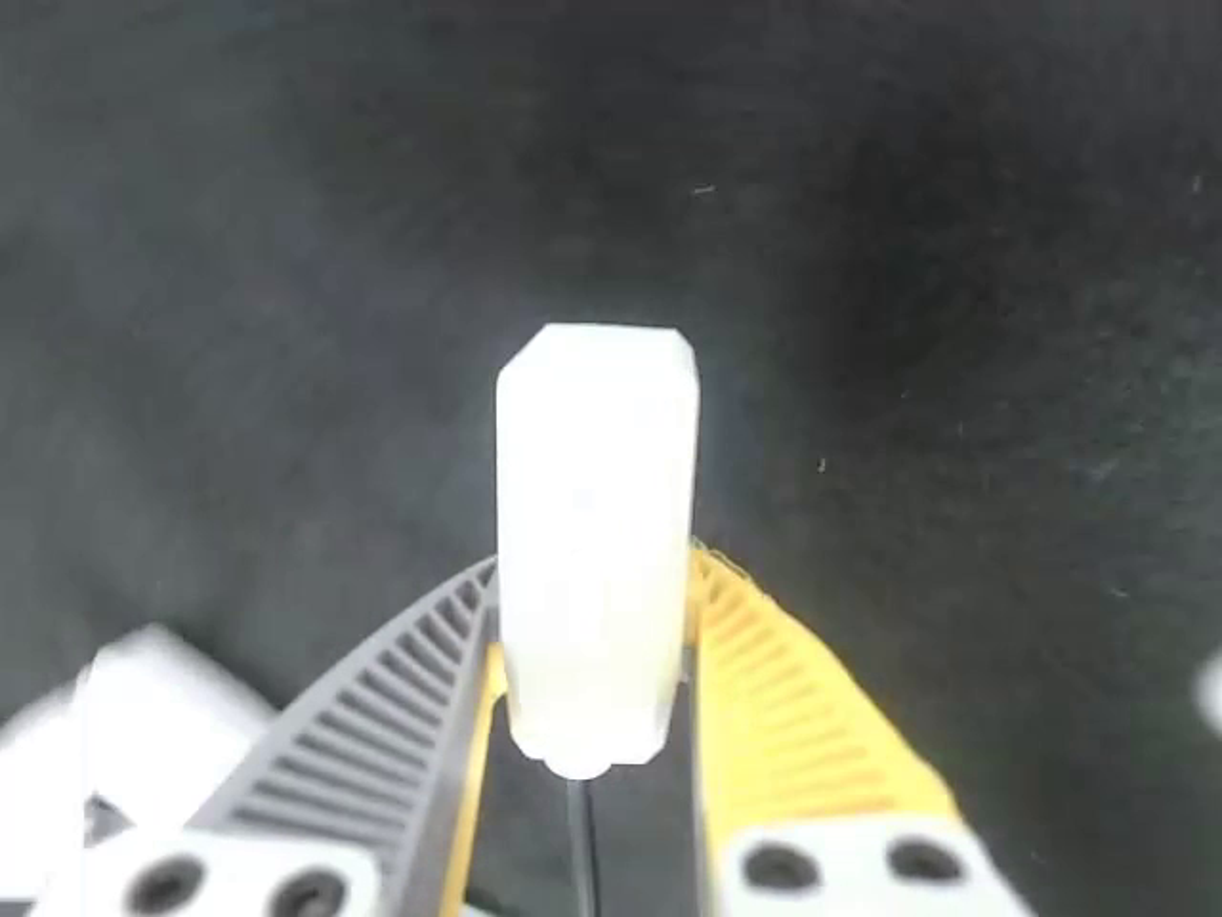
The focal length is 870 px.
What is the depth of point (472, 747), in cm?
10.1
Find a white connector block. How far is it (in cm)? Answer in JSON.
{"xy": [596, 400], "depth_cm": 9.6}
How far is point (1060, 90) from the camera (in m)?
0.161
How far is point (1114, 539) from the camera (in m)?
0.177
